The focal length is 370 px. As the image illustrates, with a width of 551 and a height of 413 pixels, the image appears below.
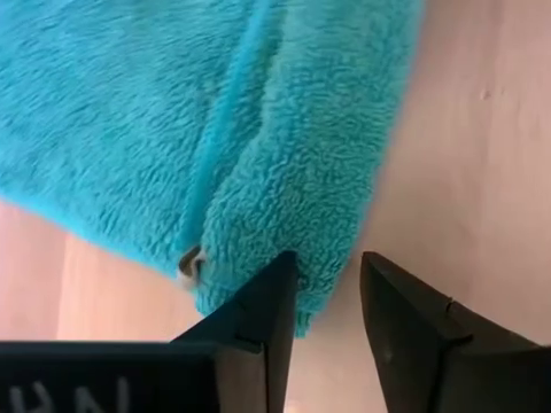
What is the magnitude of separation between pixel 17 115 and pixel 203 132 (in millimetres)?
71

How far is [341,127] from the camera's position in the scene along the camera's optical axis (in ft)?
0.36

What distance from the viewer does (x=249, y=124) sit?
11.5 centimetres

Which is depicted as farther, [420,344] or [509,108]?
[509,108]

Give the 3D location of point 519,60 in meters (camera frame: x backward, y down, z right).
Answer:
(-0.103, -0.042, 0.070)

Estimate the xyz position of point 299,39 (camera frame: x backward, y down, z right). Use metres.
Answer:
(-0.111, -0.050, 0.007)

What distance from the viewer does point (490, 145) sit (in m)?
0.10

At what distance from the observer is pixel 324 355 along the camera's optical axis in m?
0.11

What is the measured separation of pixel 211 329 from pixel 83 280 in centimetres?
9.5

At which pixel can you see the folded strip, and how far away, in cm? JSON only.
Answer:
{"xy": [305, 270], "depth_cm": 10.9}

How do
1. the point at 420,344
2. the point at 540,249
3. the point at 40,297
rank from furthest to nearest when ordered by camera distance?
1. the point at 40,297
2. the point at 540,249
3. the point at 420,344

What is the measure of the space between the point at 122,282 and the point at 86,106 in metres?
0.06

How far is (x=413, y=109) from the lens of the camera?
110mm

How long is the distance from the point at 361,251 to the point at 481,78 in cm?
6.2

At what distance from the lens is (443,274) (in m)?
0.11

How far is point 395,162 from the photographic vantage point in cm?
11.1

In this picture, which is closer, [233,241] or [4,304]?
[233,241]

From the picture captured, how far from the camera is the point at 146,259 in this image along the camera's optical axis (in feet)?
0.40
